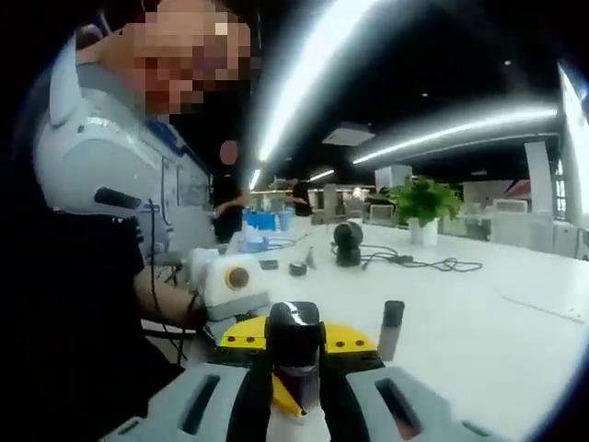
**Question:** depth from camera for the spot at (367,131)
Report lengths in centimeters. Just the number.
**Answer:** 328.0

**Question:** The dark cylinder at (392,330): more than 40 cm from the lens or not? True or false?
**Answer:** False.

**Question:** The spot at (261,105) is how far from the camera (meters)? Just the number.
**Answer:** 2.632

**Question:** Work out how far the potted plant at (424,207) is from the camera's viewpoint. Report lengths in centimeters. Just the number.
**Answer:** 68.8

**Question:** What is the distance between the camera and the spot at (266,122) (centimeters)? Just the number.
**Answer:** 323.0

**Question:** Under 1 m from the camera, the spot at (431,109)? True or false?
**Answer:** False.

